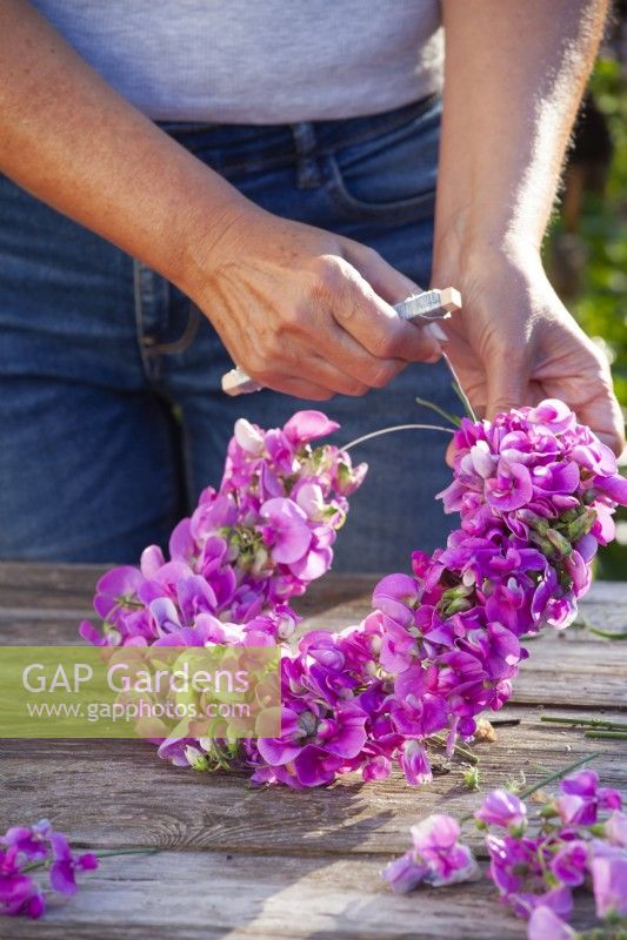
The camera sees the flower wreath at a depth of 87 centimetres.
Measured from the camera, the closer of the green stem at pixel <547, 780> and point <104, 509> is the green stem at pixel <547, 780>.
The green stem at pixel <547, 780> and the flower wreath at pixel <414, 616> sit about 10 centimetres from each other.
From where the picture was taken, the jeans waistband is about 120 centimetres away.
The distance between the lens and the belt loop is 121 centimetres.
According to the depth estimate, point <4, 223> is 123 centimetres from the camera.
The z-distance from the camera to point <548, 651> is 107 centimetres.
